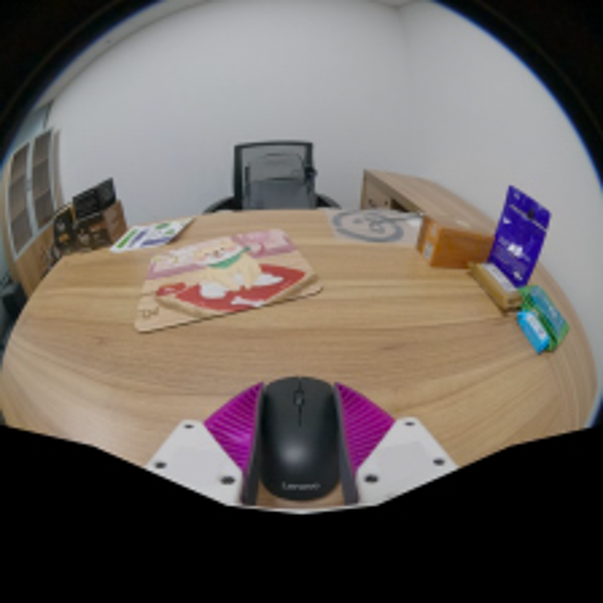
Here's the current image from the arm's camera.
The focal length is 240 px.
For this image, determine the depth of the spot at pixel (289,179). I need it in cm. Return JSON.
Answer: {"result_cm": 101.1}
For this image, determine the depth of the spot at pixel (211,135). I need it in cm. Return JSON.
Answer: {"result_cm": 123.2}
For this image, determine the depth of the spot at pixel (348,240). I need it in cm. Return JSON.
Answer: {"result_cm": 42.0}
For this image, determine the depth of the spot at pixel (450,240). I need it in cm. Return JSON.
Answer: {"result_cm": 33.5}
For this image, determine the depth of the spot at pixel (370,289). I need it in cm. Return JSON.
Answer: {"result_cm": 31.4}
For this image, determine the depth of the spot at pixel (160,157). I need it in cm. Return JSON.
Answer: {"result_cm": 125.3}
